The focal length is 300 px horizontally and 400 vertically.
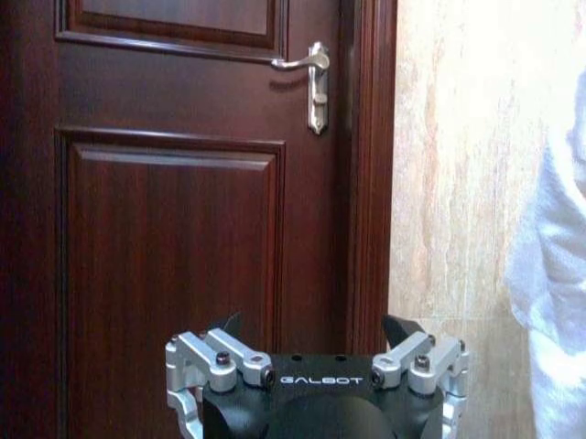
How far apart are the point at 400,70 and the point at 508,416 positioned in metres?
0.598

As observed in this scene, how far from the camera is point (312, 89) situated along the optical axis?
2.147 feet

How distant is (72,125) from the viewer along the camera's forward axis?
58.8 cm

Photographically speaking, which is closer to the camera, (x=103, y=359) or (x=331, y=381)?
(x=331, y=381)

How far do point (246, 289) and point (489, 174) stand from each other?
547mm

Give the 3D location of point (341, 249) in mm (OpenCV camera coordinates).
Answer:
(87, 41, 629)

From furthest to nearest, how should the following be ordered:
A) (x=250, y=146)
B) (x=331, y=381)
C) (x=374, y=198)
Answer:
(x=250, y=146) → (x=374, y=198) → (x=331, y=381)

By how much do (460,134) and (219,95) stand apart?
50.4 centimetres

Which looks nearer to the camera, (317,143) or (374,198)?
(374,198)

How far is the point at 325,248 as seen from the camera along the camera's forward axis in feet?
2.248

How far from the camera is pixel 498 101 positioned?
62.1 cm

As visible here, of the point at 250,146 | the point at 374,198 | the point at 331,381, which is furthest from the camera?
the point at 250,146

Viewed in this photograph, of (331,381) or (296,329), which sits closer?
(331,381)

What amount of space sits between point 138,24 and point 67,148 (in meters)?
0.237

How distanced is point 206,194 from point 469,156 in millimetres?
552

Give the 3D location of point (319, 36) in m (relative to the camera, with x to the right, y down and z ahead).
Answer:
(0.040, -0.312, 0.661)

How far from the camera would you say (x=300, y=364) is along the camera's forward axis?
0.142m

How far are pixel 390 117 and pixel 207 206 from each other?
398 millimetres

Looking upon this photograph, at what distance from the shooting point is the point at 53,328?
59.8cm

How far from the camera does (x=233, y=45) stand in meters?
0.633

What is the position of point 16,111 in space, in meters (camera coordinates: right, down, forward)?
(-0.552, -0.163, 0.571)

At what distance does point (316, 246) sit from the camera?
0.682 m

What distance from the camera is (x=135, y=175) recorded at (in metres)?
0.614
